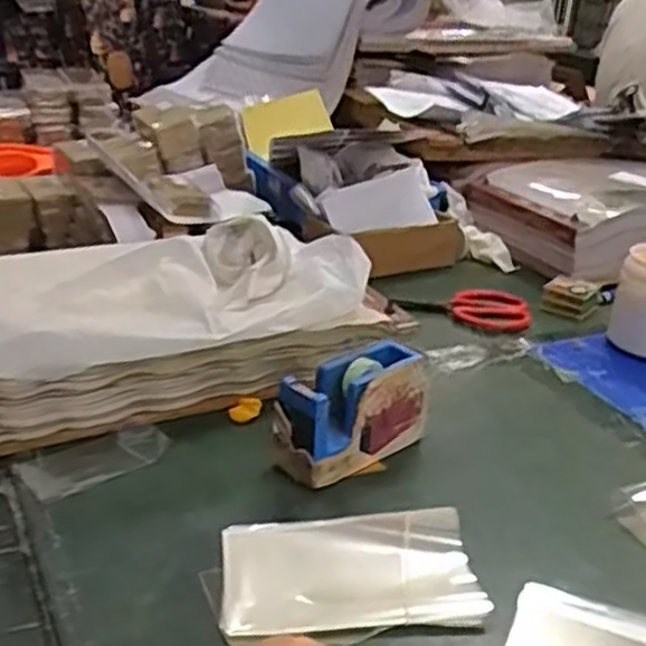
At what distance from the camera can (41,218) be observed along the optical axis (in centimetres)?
106.3

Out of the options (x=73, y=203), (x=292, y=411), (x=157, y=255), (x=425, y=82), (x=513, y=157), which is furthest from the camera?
(x=425, y=82)

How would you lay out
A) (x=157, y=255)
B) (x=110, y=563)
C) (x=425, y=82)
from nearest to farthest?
(x=110, y=563) → (x=157, y=255) → (x=425, y=82)

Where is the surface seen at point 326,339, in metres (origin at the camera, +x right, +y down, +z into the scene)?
(0.004, 0.017, 0.789)

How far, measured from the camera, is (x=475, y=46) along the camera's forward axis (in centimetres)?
165.2

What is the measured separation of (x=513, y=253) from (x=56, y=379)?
68.9 centimetres

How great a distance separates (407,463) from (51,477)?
288 mm

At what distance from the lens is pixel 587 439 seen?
73.2cm

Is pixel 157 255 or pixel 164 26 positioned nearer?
pixel 157 255

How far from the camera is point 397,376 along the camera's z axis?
0.67 m

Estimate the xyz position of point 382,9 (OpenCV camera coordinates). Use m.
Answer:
(0.109, -0.553, 1.535)

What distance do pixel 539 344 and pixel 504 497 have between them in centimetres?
31.0

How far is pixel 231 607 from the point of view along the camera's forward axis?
1.721 feet

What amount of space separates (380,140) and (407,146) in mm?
114

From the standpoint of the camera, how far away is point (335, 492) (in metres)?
0.64

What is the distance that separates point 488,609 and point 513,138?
0.92 metres

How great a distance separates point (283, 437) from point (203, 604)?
164mm

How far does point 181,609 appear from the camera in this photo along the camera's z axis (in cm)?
51.5

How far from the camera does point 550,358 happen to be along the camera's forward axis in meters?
0.89

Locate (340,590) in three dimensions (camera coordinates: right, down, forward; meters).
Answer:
(0.012, 0.180, 0.538)

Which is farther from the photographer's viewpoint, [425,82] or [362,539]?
[425,82]

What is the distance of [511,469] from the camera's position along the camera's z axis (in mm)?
680

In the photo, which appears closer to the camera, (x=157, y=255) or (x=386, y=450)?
(x=386, y=450)
